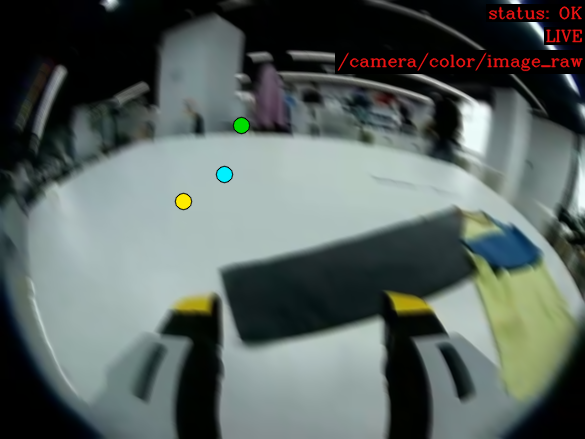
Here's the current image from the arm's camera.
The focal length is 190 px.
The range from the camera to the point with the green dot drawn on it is 2302 millimeters.
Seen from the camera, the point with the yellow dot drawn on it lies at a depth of 304 millimeters.
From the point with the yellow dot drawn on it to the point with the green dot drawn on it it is 2378 millimeters.
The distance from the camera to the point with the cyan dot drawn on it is 426 millimeters.
